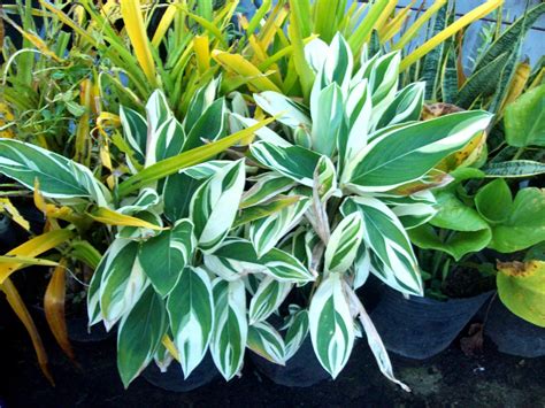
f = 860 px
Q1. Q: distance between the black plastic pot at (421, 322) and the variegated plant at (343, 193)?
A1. around 0.333 m

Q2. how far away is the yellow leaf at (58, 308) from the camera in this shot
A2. around 1.158 m

